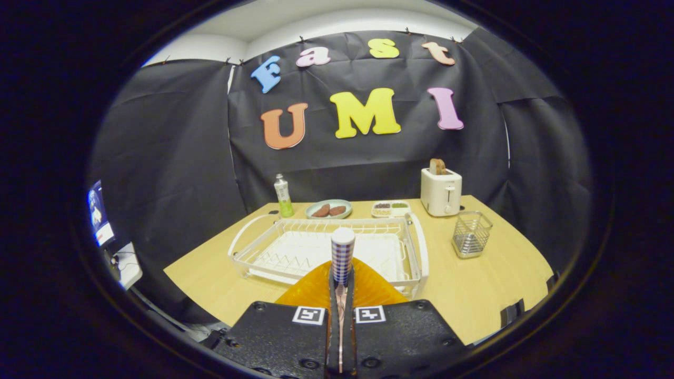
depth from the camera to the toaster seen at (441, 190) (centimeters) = 52.5
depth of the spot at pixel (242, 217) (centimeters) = 102.1
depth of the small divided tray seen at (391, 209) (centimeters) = 69.5
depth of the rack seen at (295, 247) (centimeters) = 44.7
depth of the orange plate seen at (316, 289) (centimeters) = 9.4
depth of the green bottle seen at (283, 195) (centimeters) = 70.7
